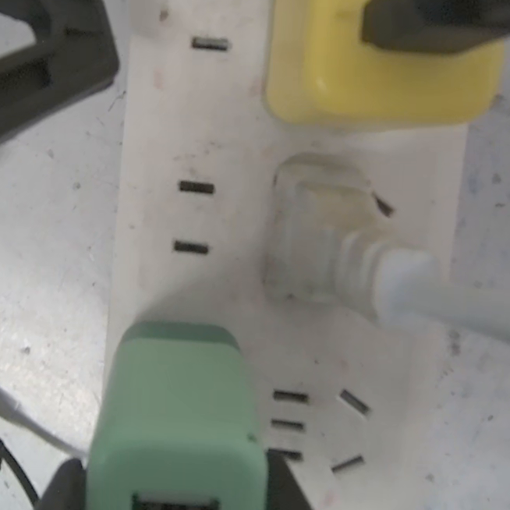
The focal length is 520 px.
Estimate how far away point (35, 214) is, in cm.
14.8
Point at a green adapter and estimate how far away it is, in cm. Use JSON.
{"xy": [178, 470], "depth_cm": 7.5}
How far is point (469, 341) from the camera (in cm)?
14.3
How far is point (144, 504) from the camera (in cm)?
7.6
